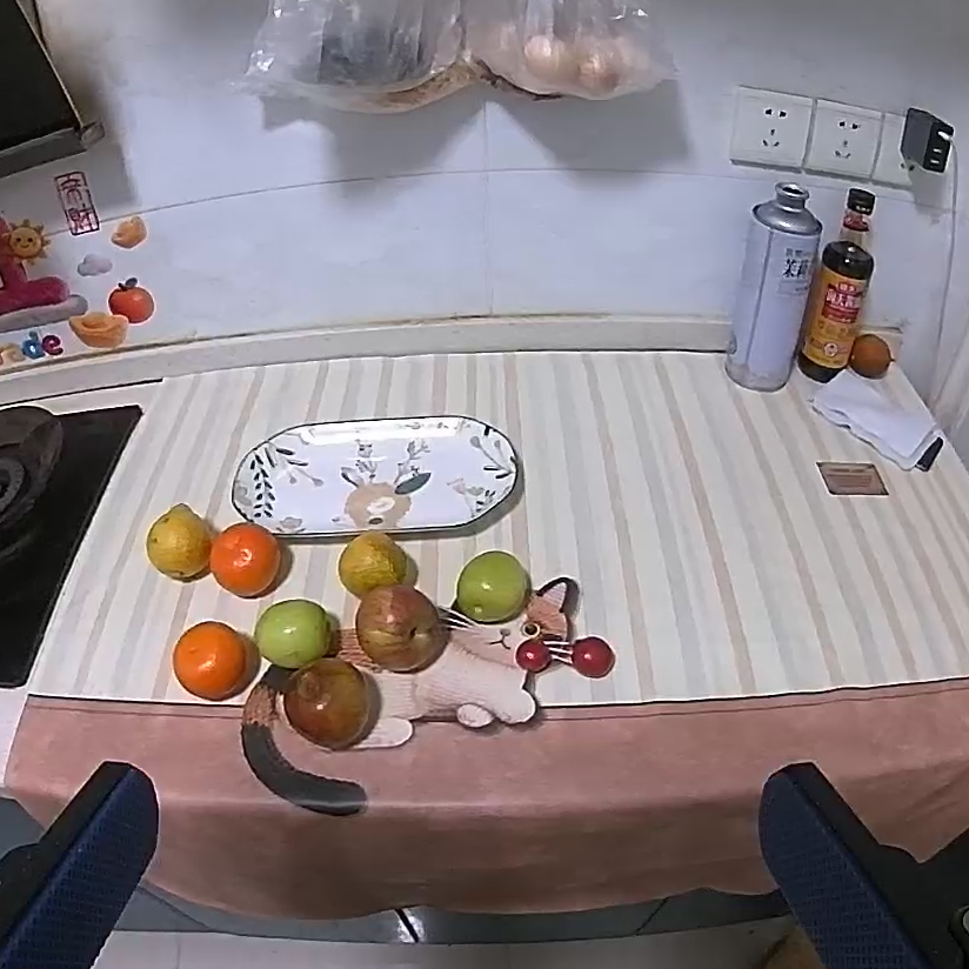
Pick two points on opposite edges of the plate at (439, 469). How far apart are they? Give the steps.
True size ≈ 28.1 cm
Edges: (233, 485), (519, 469)
Size in the image = √((519 − 233)² + (485 − 469)²) = 286 px
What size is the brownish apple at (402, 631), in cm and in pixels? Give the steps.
True size ≈ 7.3 cm
Edges: (365, 594), (432, 661)
Size in the image = √((432 − 365)² + (661 − 594)²) = 95 px
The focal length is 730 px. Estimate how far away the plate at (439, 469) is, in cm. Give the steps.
Depth = focal length × true size / size in the image = 730 × 28.1 / 286 = 71.7 cm
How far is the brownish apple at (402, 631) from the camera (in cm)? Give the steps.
Depth = focal length × true size / size in the image = 730 × 7.3 / 95 = 56.1 cm
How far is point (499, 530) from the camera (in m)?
0.670
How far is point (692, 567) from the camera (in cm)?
62.9
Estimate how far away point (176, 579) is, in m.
0.652
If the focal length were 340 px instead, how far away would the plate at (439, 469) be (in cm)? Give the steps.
Depth = focal length × true size / size in the image = 340 × 28.1 / 286 = 33.4 cm
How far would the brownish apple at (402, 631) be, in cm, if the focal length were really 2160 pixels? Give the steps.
Depth = focal length × true size / size in the image = 2160 × 7.3 / 95 = 166.0 cm
